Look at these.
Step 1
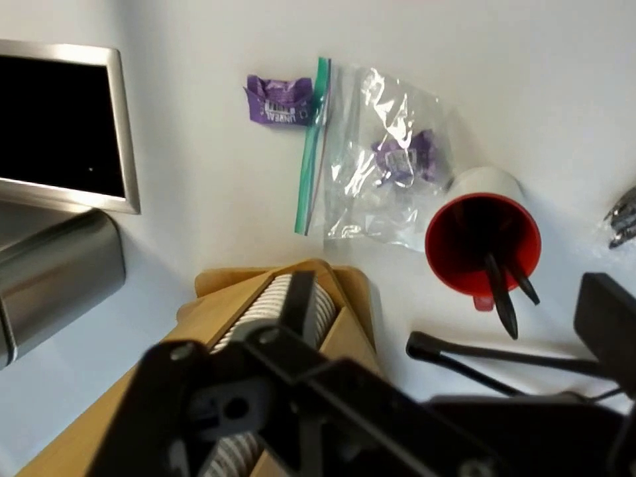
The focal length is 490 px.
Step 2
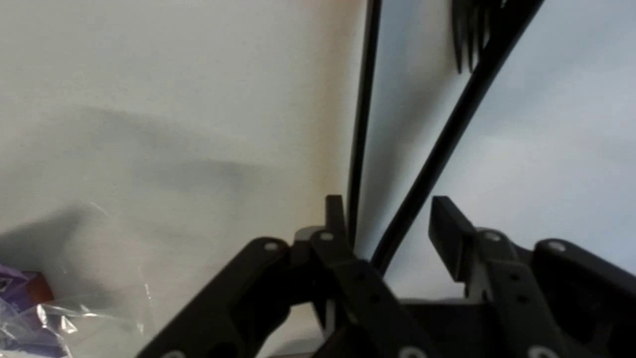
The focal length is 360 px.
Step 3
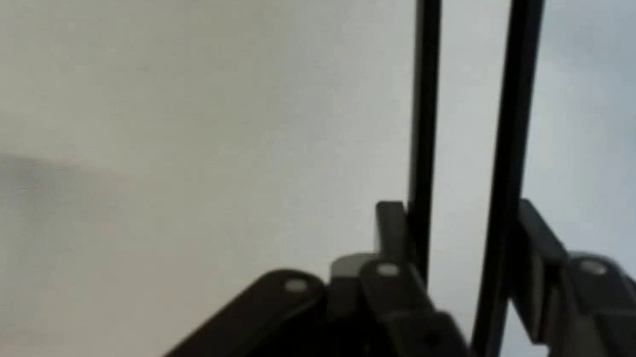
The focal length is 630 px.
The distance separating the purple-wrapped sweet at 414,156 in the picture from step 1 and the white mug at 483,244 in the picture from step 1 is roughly 10.4 centimeters.
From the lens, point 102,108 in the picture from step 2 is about 17.3 centimeters away.
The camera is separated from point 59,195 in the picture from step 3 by 19.3 centimeters.
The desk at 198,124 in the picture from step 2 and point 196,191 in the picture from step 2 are 3.6 centimeters apart.
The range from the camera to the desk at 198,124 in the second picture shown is 17.9 centimeters.
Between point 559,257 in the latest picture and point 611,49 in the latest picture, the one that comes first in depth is point 559,257 in the latest picture.
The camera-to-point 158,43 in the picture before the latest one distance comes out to 16.5 centimeters.
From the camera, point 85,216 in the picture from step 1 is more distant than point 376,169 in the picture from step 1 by 13.8 centimeters.
